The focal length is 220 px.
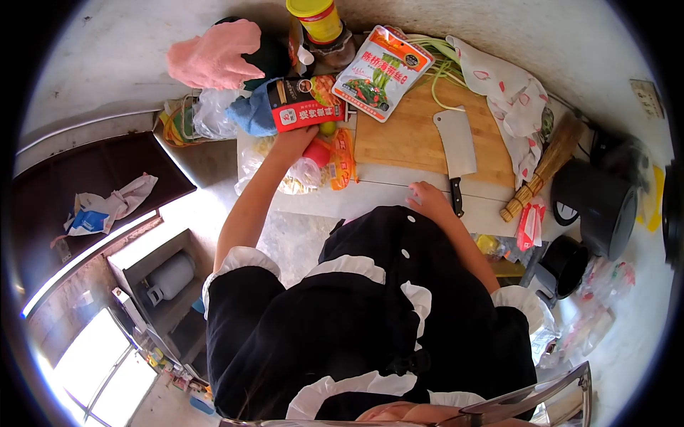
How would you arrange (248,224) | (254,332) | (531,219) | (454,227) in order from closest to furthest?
(254,332) → (248,224) → (454,227) → (531,219)

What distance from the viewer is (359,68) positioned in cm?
41.3

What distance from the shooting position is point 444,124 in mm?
468

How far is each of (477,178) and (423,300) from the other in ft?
1.53

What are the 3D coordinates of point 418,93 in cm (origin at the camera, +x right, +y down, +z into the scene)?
(17.0, -29.9, 45.2)

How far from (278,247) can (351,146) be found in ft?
4.39

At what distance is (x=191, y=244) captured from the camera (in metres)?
1.80

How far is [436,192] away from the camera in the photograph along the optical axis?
46.7 centimetres

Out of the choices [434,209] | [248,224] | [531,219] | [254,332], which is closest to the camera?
[254,332]

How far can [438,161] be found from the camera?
0.51 m

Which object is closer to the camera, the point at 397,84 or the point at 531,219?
the point at 397,84

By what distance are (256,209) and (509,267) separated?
1557 mm

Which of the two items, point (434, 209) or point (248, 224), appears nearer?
point (248, 224)

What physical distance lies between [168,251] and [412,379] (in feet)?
7.33

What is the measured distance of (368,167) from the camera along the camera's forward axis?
1.780 ft

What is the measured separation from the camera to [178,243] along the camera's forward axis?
1.65 meters

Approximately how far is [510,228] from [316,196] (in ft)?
2.08

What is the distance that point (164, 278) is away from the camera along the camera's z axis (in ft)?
4.79

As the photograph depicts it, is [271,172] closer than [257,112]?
Yes

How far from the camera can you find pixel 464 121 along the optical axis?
460 millimetres

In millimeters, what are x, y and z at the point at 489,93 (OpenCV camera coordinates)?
(347, -300, 390)

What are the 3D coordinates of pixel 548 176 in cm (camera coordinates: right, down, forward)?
(62.5, -12.2, 45.7)

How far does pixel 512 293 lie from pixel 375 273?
0.24 metres
